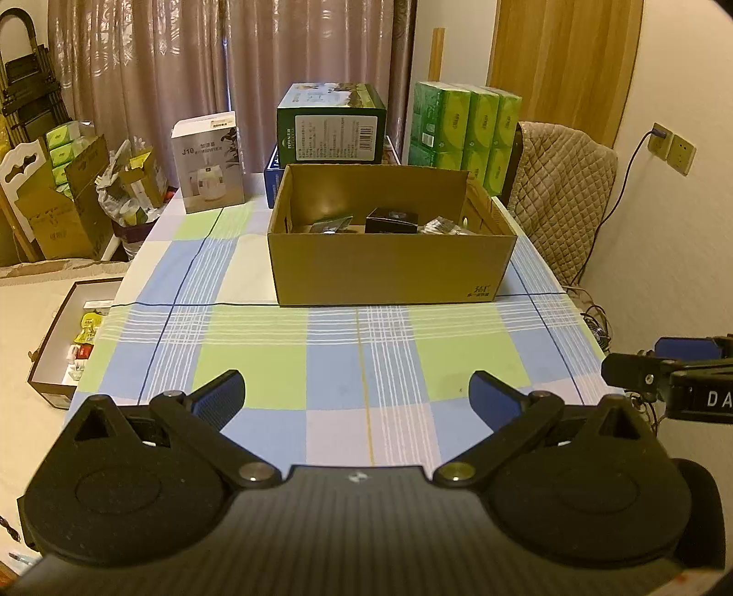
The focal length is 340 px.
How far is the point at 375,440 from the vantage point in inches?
13.76

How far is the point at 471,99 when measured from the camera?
0.575 metres

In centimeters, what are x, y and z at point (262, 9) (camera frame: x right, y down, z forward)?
(-41.9, -122.8, 106.7)

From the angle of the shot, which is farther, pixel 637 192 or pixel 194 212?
pixel 637 192

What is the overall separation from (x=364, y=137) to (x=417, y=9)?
1045mm

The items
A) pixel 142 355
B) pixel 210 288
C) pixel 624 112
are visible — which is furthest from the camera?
pixel 624 112

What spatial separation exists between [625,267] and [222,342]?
3.584ft

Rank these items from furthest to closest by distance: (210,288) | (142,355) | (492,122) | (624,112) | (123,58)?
(123,58) > (624,112) > (492,122) > (210,288) > (142,355)

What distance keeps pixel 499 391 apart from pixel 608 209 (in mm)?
1116

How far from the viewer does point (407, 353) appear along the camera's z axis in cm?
44.3

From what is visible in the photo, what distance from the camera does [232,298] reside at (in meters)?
0.497

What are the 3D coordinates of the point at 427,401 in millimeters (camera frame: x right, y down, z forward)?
(82, 131, 388)

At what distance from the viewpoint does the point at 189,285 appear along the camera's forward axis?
50.9 cm

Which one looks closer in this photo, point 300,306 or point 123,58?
point 300,306

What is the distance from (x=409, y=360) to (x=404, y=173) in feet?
1.071

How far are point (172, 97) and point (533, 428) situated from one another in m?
1.805

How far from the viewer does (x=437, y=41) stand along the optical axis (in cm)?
89.9

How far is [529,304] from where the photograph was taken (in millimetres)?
518

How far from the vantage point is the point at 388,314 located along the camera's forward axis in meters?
0.492

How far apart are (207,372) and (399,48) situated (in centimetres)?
149.5

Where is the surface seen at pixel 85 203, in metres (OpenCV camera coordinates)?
(-0.973, -0.313, 0.902)

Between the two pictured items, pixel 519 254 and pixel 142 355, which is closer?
pixel 142 355

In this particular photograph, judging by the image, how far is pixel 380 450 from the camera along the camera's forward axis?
34.0 centimetres
